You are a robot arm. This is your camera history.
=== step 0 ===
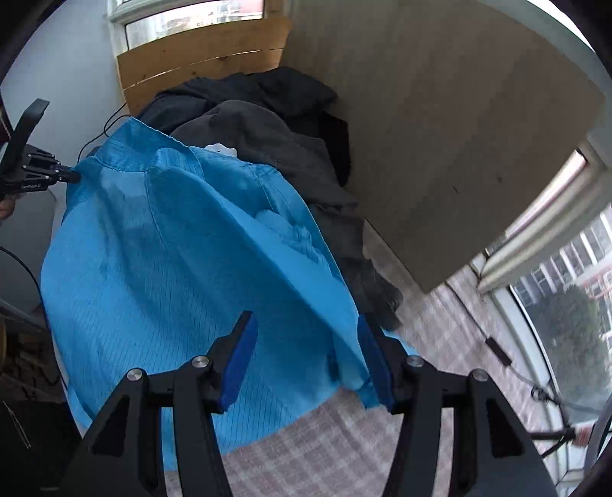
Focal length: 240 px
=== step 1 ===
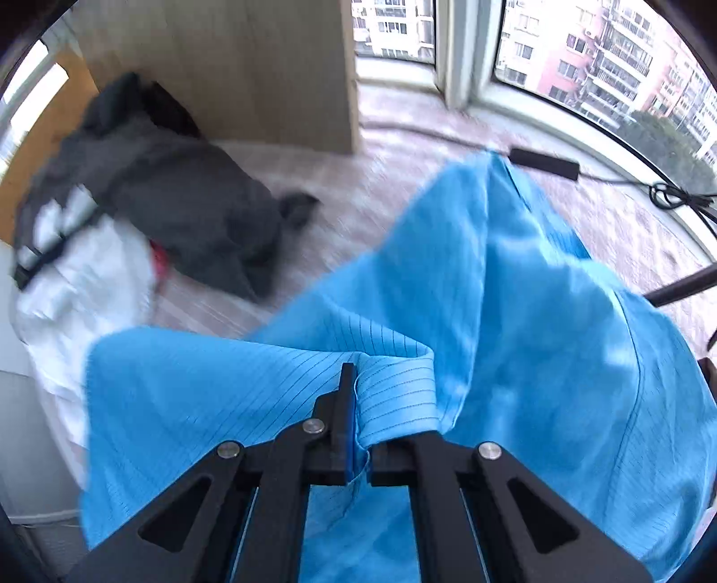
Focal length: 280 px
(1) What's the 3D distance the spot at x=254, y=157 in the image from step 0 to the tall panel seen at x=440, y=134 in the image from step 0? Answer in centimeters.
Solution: 22.8
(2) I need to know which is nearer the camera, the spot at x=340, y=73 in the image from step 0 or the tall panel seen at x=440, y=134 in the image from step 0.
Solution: tall panel seen at x=440, y=134 in the image from step 0
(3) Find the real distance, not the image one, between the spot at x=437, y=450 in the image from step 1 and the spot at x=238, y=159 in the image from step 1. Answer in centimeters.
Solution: 28.6
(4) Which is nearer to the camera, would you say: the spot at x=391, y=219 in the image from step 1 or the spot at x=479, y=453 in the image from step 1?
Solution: spot at x=479, y=453 in the image from step 1
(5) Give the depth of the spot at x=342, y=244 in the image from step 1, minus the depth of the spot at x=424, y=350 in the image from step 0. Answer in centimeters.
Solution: -12.1
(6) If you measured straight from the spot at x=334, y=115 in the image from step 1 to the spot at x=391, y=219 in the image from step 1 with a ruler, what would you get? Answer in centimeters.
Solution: 10.3
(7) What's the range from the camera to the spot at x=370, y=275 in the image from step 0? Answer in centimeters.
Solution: 30.1
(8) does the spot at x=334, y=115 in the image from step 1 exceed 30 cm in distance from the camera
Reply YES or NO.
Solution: NO
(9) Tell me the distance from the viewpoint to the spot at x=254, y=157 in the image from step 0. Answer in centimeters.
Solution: 25.8
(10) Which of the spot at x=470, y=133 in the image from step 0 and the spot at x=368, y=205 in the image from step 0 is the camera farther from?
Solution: spot at x=368, y=205 in the image from step 0
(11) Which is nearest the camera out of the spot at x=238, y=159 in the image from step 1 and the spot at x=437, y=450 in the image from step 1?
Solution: spot at x=437, y=450 in the image from step 1
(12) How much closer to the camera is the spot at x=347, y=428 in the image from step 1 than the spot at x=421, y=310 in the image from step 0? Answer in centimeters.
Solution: 26.4
